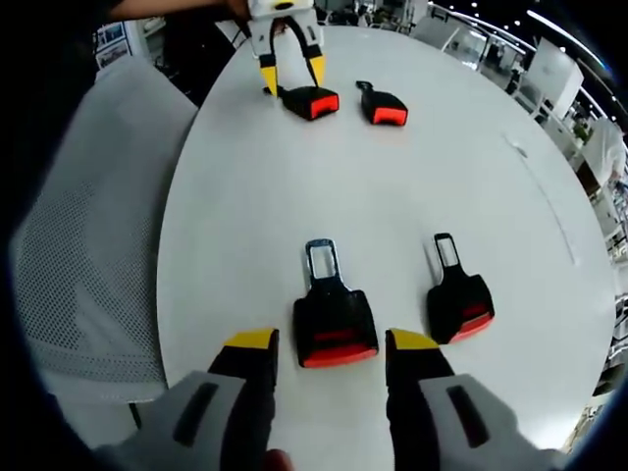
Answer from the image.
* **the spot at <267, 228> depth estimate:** 16.9 cm.
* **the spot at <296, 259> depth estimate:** 15.8 cm.
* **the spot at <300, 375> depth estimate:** 12.1 cm.
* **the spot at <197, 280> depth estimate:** 14.9 cm.
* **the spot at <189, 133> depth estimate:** 24.0 cm.
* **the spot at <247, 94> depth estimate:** 28.3 cm.
